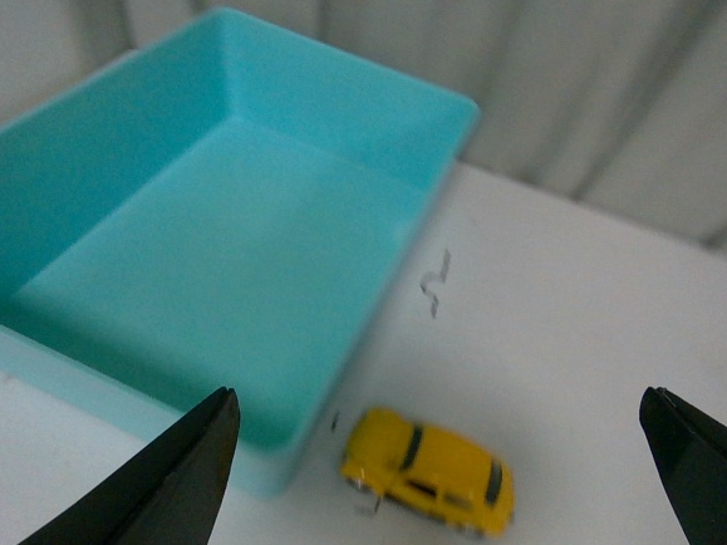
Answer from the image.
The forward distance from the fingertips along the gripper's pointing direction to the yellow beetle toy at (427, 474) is 109mm.
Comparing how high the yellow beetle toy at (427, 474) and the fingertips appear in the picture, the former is lower.
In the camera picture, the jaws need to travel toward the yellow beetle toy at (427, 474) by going down.
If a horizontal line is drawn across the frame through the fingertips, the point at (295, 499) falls below it.
